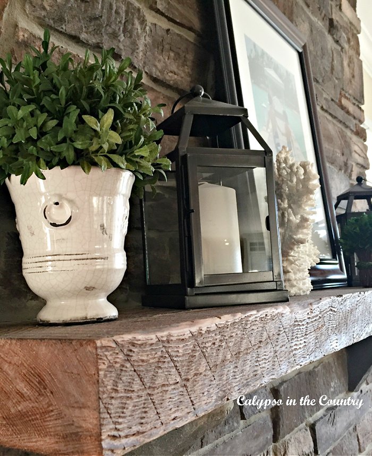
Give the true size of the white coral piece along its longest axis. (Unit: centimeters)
26.3 centimetres.

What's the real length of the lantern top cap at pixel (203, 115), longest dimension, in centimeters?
14.5 centimetres.

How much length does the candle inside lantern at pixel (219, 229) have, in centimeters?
13.3 centimetres.

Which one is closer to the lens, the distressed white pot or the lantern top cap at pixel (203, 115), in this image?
The distressed white pot.

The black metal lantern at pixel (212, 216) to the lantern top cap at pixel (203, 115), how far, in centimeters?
19.3 centimetres.

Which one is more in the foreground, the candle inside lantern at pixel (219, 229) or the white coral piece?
The candle inside lantern.

